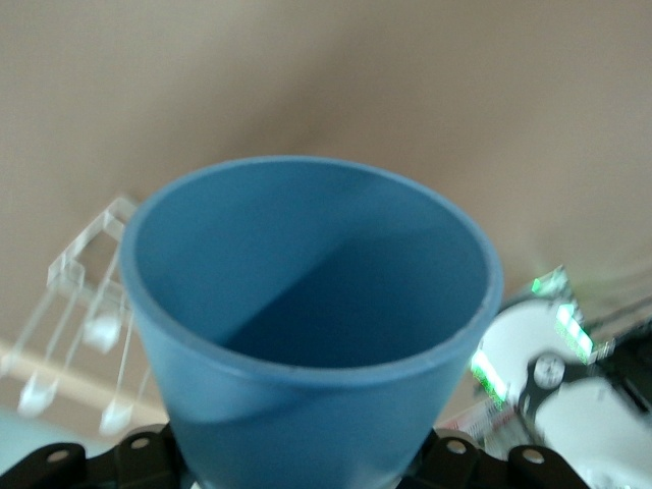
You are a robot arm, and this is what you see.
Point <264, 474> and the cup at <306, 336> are 7 cm apart.
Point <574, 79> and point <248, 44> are 35 cm apart.
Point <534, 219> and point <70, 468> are 56 cm apart.
